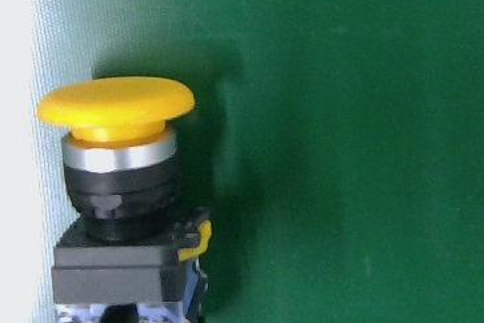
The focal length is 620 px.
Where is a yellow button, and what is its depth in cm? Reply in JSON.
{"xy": [111, 111], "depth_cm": 15.4}
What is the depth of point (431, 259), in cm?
18.4
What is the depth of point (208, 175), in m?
0.183
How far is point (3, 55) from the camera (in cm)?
18.0
